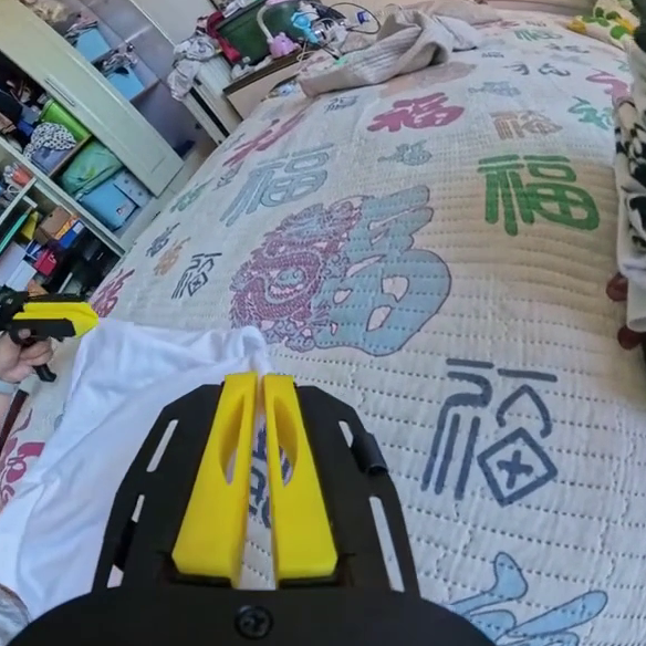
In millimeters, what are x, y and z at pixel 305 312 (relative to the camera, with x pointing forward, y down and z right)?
(216, -7, -12)

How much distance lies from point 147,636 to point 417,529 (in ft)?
0.390

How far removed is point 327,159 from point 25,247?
215.8 cm

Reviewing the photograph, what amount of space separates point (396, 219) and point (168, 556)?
24.0 cm

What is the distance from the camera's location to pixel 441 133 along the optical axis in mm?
290

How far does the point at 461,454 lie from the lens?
0.415 ft

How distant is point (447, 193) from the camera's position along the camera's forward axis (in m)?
0.227

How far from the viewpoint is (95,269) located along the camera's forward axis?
153.2 centimetres

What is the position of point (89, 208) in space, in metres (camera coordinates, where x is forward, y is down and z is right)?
(1.560, -0.805, -1.414)

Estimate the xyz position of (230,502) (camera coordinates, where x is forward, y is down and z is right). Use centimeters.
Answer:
(6.2, 4.2, -2.1)

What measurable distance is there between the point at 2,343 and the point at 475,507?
0.482 m

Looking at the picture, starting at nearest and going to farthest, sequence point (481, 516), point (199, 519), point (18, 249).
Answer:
point (199, 519) < point (481, 516) < point (18, 249)

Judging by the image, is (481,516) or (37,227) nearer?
(481,516)

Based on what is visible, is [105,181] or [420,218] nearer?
[420,218]

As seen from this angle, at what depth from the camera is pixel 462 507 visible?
4.46 inches

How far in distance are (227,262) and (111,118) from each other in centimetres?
207.7

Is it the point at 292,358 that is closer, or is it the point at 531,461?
the point at 531,461

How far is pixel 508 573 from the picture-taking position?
89 millimetres

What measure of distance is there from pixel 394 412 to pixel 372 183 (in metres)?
0.213

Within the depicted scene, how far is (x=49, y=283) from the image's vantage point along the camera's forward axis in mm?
1556

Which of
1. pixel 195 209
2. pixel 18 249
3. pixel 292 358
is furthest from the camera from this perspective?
pixel 18 249

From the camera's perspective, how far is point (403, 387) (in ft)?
0.516

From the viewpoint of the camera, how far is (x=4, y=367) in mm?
253
